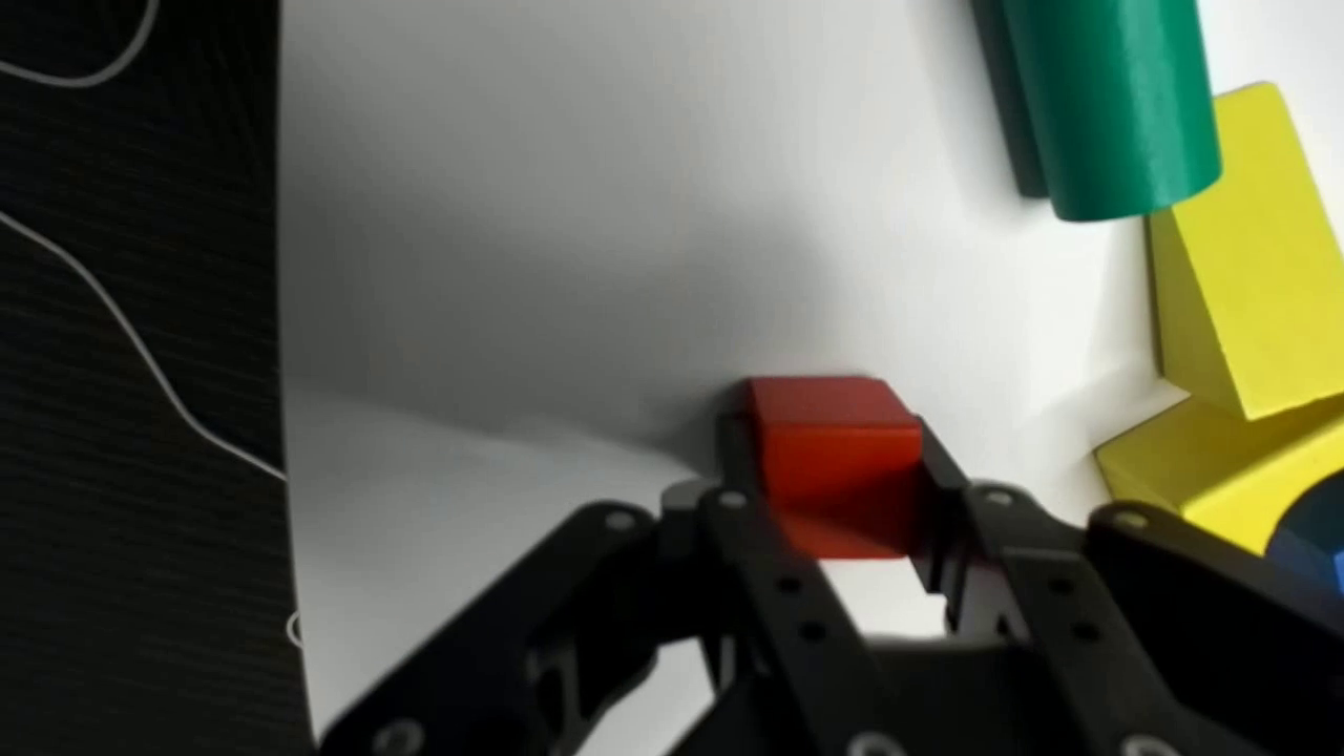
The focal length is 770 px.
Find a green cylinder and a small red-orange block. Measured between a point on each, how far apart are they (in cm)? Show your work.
Green cylinder: pixel (1118, 105), depth ≈ 14.3 cm
Small red-orange block: pixel (839, 474), depth ≈ 15.0 cm
Gap across the image ≈ 8.5 cm
Depth gap = 15.0 - 14.3 = 0.7 cm
Total distance = √(gap across the image² + depth gap²) = √(8.5² + 0.7²) = 8.5 cm
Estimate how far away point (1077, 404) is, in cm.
18.7
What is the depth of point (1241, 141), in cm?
16.5
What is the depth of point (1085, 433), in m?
0.190
